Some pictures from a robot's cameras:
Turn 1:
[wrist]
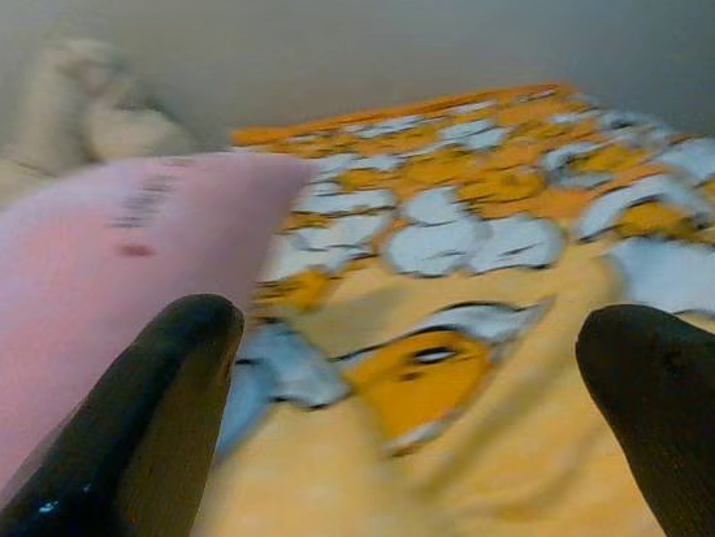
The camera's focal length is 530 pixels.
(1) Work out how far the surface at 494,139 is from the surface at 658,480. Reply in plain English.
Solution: The estimated distance from the surface at 658,480 to the surface at 494,139 is 87.8 cm.
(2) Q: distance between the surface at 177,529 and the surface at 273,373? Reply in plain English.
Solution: distance from the surface at 177,529 to the surface at 273,373 is roughly 24.0 cm
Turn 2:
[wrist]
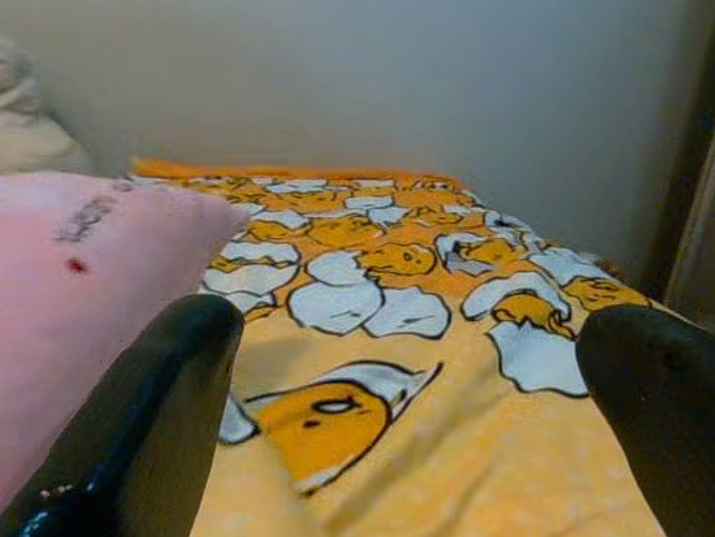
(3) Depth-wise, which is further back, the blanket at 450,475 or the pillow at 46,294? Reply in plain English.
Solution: Between the pillow at 46,294 and the blanket at 450,475, the one that lies farther from the camera is the blanket.
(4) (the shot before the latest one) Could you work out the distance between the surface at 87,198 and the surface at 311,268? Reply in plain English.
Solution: The straight-line distance between the surface at 87,198 and the surface at 311,268 is 30.5 cm.
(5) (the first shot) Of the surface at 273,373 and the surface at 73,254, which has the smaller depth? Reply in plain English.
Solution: Looking at the surface at 273,373 and the surface at 73,254, the camera sits closer to the surface at 73,254.
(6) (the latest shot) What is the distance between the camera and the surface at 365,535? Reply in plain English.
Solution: The camera is separated from the surface at 365,535 by 29.8 cm.
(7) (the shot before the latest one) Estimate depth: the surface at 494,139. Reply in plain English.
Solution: The range from the camera to the surface at 494,139 is 90.1 cm.
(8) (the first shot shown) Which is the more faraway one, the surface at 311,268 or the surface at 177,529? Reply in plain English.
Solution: Between the surface at 311,268 and the surface at 177,529, the greater distance from the camera belongs to the surface at 311,268.
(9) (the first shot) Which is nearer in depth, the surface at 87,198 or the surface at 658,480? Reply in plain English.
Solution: In the depth comparison of the surface at 87,198 and the surface at 658,480, the closer one is the surface at 658,480.
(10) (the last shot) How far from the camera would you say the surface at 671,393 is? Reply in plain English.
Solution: The scene depth at the surface at 671,393 is 7.6 cm.
